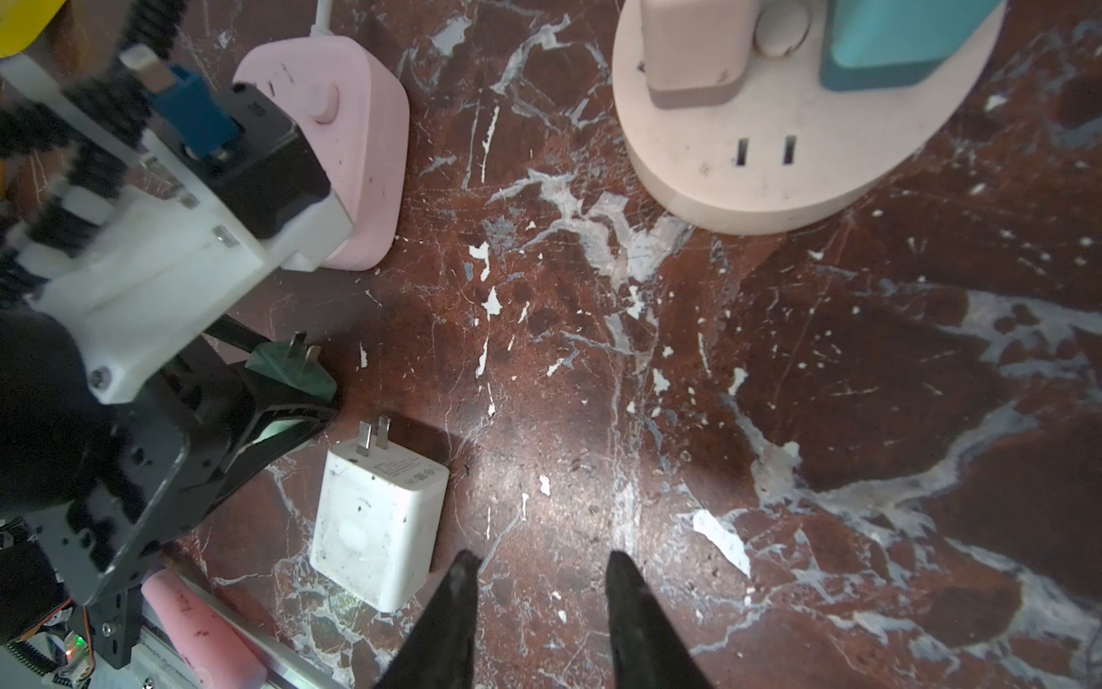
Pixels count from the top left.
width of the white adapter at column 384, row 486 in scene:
2.2 inches
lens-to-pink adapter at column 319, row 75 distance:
7.1 inches
